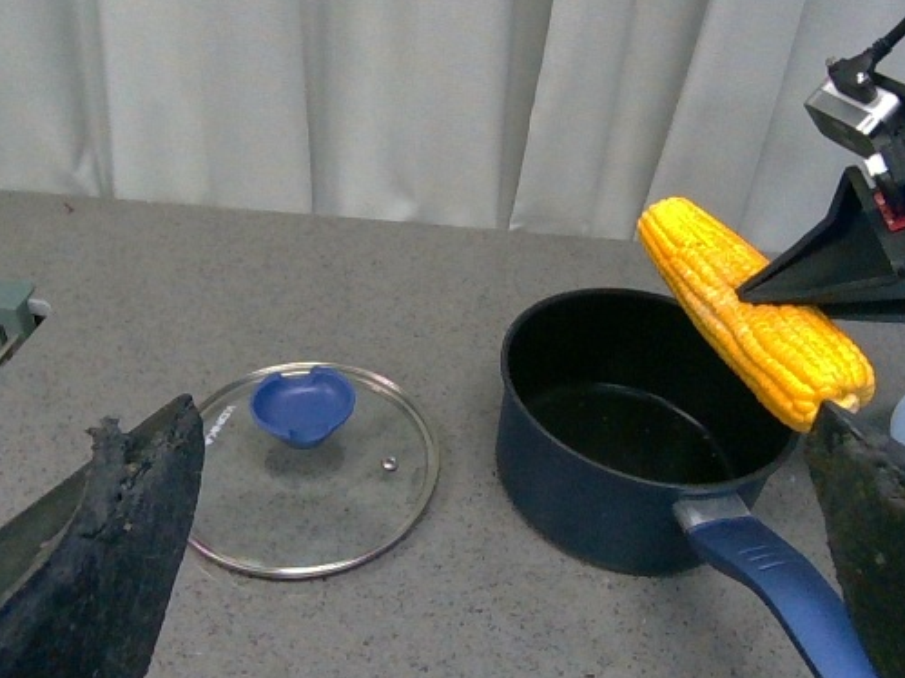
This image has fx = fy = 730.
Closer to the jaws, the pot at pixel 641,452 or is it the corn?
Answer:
the corn
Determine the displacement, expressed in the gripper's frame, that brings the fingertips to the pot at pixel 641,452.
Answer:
right 5.0 inches, down 10.4 inches and forward 11.0 inches
